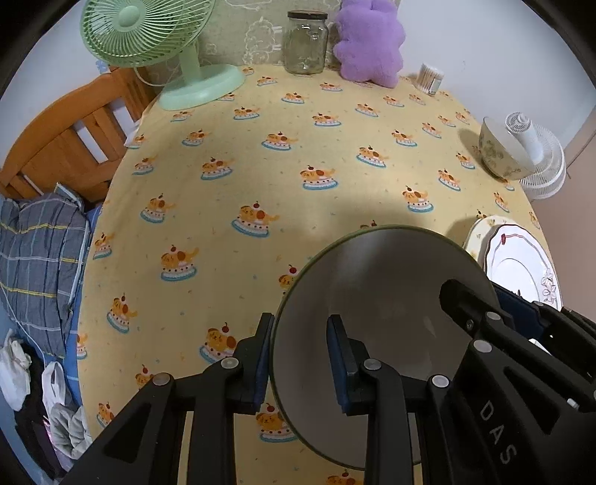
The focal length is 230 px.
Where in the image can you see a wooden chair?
[70,134]

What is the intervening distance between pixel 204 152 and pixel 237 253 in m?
0.15

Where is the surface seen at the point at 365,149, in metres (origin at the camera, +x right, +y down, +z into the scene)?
(0.080, -0.139, 0.256)

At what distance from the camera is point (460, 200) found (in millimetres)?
239

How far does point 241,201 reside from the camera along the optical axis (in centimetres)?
21.7

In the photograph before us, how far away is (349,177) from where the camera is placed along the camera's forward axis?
23.6 cm

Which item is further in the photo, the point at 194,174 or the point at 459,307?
the point at 194,174

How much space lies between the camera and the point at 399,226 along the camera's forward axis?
0.11 meters

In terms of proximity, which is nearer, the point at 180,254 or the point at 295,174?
the point at 180,254

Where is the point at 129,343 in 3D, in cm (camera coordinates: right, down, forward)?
(-15.9, 7.6, 15.9)

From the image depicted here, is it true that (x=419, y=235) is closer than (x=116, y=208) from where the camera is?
Yes

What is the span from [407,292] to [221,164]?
0.23 meters

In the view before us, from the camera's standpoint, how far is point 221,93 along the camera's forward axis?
295 mm

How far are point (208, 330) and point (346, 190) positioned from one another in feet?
0.62

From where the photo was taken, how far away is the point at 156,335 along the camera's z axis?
165 mm

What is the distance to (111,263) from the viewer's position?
0.18m

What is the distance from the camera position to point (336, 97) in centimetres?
30.3
